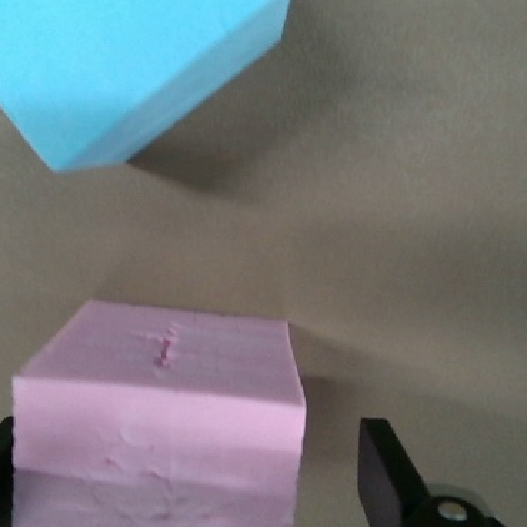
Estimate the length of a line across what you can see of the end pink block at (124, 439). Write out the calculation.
Actual span: about 5.9 cm
Endpoints: (15, 438), (301, 441)
Span in pixels = sqrt((301 - 15)^2 + (441 - 438)^2) = 286 px
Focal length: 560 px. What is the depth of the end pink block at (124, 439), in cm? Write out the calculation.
Distance = focal length * actual span / span in pixels = 560 * 5.9 / 286 = 11.6 cm
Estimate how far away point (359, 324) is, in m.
0.171
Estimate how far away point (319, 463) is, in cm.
17.9
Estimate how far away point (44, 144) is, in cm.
10.7
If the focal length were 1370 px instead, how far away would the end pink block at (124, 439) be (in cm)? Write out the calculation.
Distance = focal length * actual span / span in pixels = 1370 * 5.9 / 286 = 28.3 cm
